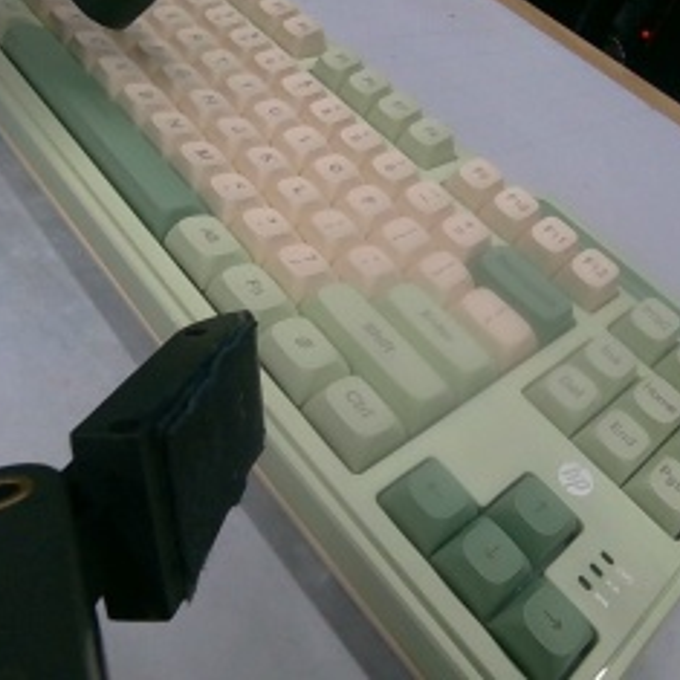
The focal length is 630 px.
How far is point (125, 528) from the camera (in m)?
0.07
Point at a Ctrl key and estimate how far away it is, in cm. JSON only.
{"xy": [348, 412], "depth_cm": 15.7}
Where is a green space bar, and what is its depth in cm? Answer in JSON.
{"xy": [160, 198], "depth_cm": 19.0}
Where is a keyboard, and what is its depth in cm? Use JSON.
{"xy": [507, 504], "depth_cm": 15.5}
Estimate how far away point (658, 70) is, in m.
1.82
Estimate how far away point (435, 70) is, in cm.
37.7
